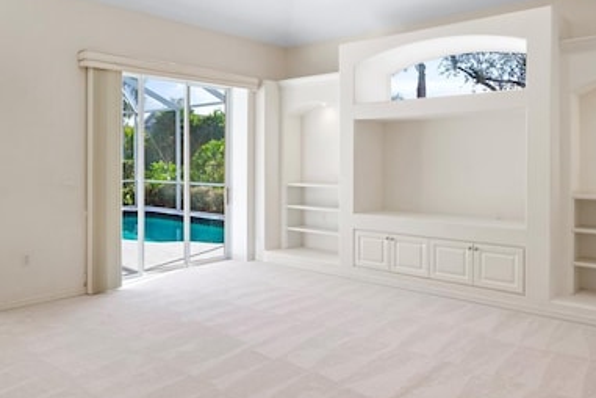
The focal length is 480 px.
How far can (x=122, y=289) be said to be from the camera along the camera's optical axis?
5.24 m

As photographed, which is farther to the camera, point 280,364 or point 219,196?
point 219,196

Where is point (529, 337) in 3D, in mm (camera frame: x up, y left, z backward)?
(-1110, -1854, -4210)

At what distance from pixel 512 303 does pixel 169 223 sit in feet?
14.1

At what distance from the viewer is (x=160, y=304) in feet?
15.5

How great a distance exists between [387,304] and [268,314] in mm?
1234

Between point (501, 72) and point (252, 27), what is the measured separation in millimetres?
3112

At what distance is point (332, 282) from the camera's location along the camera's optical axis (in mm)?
5809

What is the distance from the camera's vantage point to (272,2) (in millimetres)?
5806

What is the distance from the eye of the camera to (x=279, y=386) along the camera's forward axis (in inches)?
124

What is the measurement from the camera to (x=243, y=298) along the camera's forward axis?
506 centimetres

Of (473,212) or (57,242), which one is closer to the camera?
(57,242)

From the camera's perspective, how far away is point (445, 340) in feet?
13.3

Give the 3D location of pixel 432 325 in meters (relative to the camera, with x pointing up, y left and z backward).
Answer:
(-1.09, -1.15, -4.43)

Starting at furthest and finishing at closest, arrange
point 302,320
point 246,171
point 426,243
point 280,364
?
point 246,171 → point 426,243 → point 302,320 → point 280,364

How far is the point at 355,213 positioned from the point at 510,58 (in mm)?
2472

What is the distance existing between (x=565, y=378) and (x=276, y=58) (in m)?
5.34

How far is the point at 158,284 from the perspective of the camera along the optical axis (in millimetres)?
5479

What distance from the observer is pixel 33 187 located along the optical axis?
4544 millimetres

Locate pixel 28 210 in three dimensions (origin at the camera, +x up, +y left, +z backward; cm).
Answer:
(-12, 265, -453)

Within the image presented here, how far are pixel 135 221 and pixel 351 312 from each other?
2954 millimetres

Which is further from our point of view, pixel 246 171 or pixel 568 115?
pixel 246 171

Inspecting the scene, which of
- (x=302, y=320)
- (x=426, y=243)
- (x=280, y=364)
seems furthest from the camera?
(x=426, y=243)
